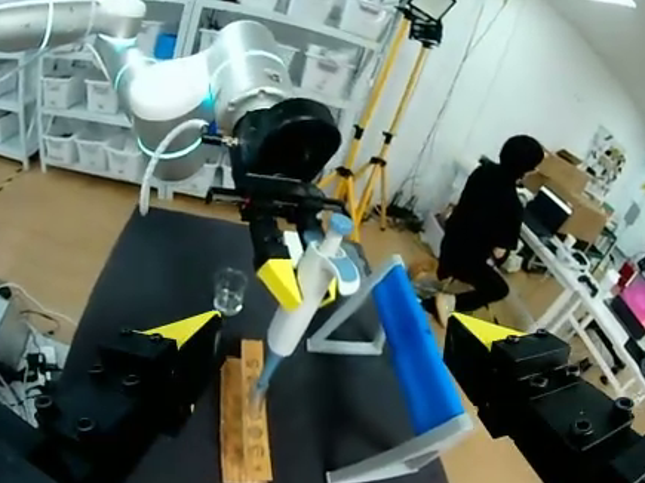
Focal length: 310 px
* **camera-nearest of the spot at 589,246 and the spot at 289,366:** the spot at 289,366
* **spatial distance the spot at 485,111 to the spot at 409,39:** 1.1 m
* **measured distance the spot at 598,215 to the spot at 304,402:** 3.6 m
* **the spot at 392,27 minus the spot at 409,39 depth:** -0.3 m
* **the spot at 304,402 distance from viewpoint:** 0.5 m
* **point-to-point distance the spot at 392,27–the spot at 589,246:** 3.2 m
